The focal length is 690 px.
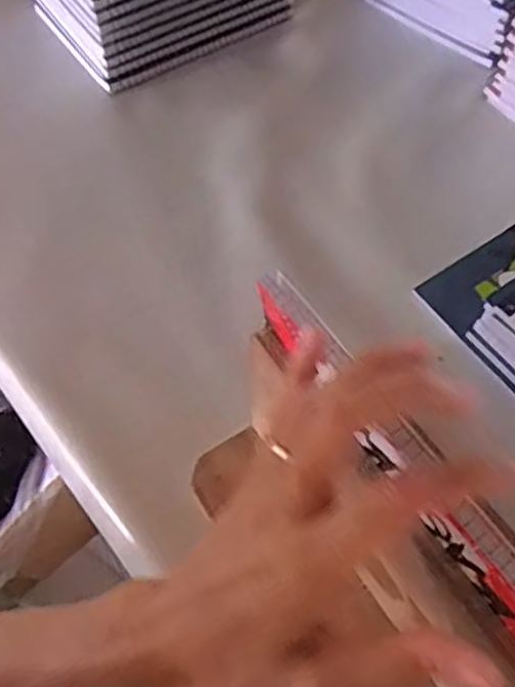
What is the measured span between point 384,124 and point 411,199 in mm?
82

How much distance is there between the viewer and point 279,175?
536 millimetres

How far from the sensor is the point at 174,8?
1.866ft

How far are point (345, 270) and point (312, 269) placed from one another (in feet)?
0.078

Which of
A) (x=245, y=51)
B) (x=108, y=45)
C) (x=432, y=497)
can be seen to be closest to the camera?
(x=432, y=497)

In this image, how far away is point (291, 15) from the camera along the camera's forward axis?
63.3cm

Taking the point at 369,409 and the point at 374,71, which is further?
the point at 374,71

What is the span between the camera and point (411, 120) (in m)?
0.572

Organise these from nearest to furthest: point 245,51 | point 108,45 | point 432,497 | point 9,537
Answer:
point 432,497 → point 9,537 → point 108,45 → point 245,51

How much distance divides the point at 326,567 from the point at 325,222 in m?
0.334

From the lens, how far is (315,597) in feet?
0.762

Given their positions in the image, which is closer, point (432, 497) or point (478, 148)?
point (432, 497)

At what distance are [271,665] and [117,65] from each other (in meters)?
0.490

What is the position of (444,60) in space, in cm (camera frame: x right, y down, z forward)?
(16.3, -24.6, 60.1)

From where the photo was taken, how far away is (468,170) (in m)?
0.544

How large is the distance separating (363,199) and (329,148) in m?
0.056

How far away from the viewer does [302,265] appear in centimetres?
50.3

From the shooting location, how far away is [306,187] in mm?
532

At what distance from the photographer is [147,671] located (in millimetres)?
263

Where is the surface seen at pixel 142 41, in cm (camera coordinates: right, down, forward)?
(-9.4, -24.6, 57.2)

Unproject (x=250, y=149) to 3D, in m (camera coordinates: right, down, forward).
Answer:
(-0.005, -0.153, 0.548)

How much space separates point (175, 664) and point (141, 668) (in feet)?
0.054

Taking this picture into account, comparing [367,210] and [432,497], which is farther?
[367,210]
